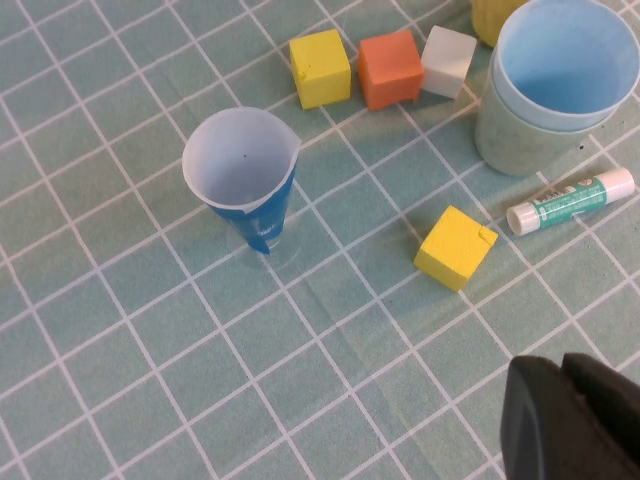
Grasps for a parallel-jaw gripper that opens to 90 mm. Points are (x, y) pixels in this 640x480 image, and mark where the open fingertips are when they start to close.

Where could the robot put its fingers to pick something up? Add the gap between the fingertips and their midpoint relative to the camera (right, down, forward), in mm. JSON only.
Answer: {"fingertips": [[413, 230], [488, 279]], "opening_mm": 57, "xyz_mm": [84, 5, 398]}

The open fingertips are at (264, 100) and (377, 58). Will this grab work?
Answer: No

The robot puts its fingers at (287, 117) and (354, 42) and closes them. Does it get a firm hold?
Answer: No

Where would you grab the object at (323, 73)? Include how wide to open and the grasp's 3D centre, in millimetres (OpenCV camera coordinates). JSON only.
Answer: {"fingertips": [[316, 134], [325, 27]], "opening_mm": 88, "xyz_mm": [0, -121, 438]}

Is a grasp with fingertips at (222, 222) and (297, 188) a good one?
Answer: No

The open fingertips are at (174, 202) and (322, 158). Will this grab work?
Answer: Yes

